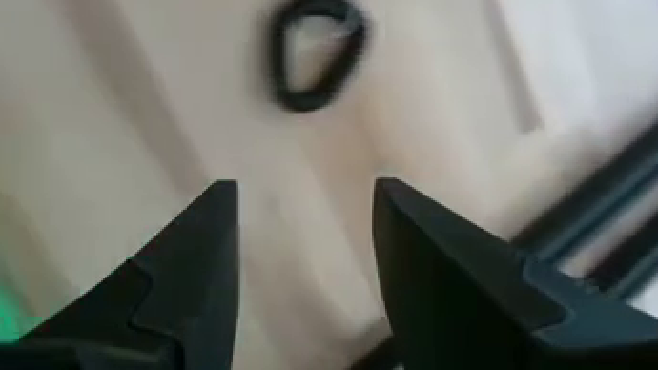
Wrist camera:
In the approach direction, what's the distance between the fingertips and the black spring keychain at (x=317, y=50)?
Roughly 6.9 in ahead of the tips.

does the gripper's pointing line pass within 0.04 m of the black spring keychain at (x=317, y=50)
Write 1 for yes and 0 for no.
1

